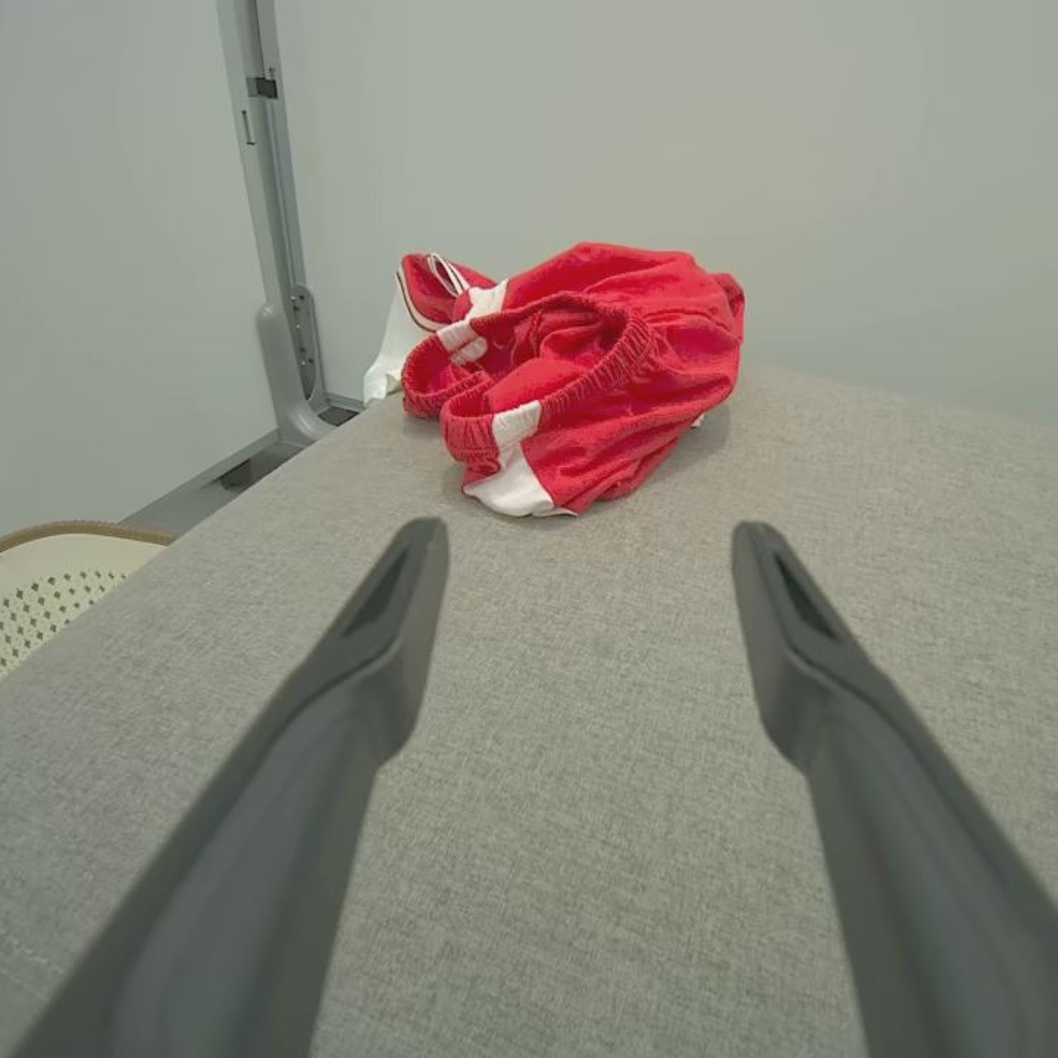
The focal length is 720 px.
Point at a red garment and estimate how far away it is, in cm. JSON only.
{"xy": [570, 369], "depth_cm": 34.2}
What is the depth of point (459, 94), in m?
0.803
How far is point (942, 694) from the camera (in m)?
0.252
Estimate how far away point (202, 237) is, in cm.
79.4
